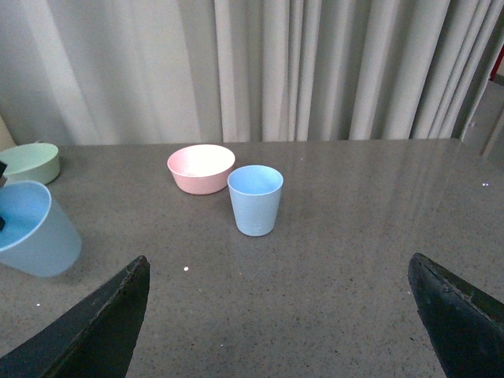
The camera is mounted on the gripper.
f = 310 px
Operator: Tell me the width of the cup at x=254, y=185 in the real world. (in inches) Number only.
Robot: 2.6
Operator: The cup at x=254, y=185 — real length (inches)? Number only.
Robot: 4.1
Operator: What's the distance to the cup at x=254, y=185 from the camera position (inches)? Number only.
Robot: 18.7
